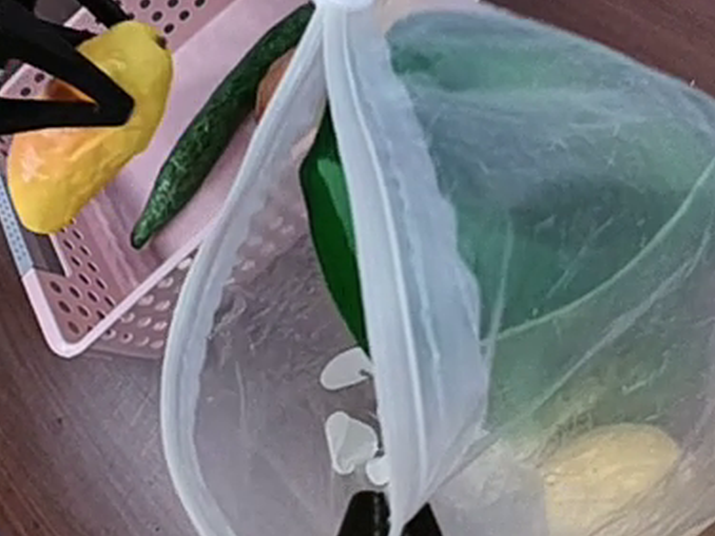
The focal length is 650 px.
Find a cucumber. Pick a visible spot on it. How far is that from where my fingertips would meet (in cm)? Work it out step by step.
Where the fingertips would meet: at (396, 527), depth ≈ 9.2 cm
Cucumber: at (213, 128), depth ≈ 39.6 cm
Ahead = object depth - fingertip depth = 39.6 - 9.2 = 30.4 cm
Right of the fingertips ≈ -11.0 cm
Down from the fingertips ≈ -8.8 cm
Total distance = sqrt(ahead^2 + right^2 + down^2) = sqrt(30.4^2 + (-11.0)^2 + (-8.8)^2) = 33.5 cm
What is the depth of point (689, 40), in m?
0.352
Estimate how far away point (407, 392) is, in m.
0.066
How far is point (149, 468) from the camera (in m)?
0.348
